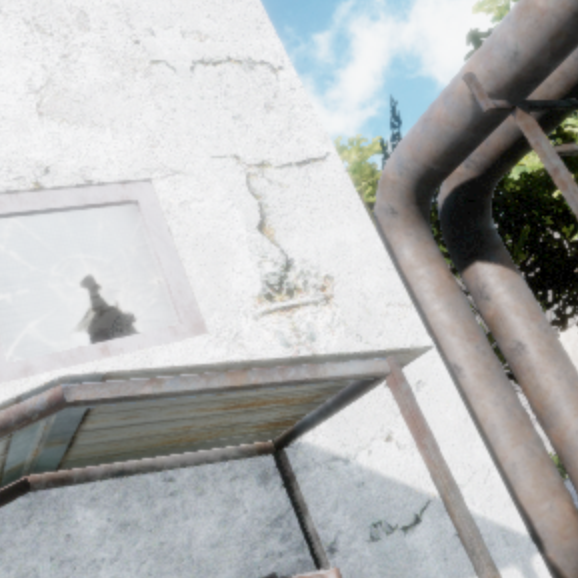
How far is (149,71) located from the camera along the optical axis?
542 cm

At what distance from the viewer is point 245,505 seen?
4054 millimetres

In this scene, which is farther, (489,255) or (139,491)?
(489,255)

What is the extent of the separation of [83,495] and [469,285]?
15.5ft

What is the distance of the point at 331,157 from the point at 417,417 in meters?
3.41

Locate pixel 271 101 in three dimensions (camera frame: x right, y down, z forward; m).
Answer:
(-0.16, -1.76, 5.87)

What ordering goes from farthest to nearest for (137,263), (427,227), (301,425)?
(137,263) → (427,227) → (301,425)

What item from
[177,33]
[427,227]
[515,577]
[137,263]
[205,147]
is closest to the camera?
[515,577]

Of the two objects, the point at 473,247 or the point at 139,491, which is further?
the point at 473,247

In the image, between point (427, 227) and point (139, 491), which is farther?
point (427, 227)

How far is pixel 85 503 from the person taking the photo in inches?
145

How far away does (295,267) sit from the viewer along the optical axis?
508 cm

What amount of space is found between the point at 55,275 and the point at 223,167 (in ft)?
17.3

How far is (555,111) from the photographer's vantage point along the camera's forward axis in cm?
586

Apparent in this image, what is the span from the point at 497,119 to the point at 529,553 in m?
3.47

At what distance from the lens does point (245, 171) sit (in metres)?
5.34

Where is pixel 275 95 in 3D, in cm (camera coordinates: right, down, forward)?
(-12, -183, 594)

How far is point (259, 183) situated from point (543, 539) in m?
3.93

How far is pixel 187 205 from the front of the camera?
194 inches

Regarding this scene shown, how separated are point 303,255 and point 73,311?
6931 millimetres

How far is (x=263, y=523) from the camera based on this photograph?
405 cm

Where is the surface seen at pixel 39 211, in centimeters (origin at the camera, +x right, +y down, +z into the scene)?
(-172, -55, 447)

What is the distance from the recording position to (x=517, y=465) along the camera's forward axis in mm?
5732
